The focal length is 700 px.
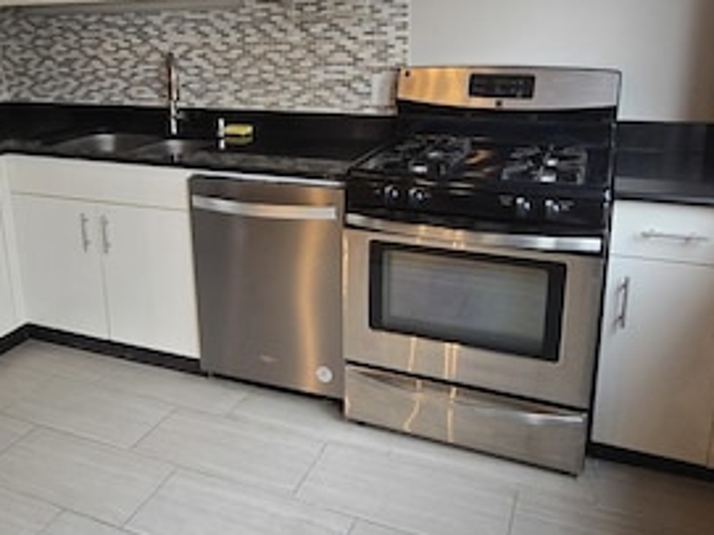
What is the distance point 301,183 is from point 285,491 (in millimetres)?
973

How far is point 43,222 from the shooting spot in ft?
9.14

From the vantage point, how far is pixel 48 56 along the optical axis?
316 centimetres

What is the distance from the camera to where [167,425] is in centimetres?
250

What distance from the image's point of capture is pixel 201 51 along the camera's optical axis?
9.56ft

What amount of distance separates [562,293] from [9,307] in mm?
2208

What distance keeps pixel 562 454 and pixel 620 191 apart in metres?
0.82

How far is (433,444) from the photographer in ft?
8.15

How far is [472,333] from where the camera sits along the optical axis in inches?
92.0

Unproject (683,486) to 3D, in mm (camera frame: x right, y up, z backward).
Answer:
(945, -631, -2346)

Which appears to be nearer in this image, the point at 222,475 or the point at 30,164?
the point at 222,475

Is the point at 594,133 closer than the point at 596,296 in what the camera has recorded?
No

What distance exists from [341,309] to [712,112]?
4.61ft

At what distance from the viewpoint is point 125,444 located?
7.84 feet

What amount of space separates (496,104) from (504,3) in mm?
359

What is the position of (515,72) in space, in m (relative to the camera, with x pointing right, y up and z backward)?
(0.54, 0.71, -2.54)

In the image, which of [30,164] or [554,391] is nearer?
[554,391]

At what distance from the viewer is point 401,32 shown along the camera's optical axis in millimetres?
2666

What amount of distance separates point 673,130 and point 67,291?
7.83ft

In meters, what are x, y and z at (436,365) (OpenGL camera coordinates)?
(0.23, -0.30, -2.38)

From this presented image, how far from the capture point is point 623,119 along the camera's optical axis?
2.54m
